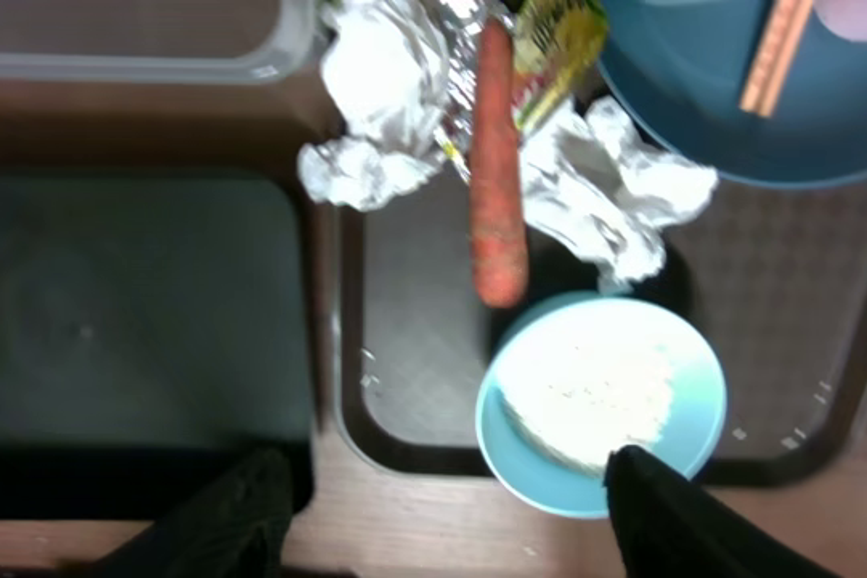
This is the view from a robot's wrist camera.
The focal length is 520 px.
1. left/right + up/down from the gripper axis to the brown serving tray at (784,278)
183 mm to the right, then 45 mm down
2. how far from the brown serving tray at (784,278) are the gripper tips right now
262 mm
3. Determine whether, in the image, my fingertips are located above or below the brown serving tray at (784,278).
below
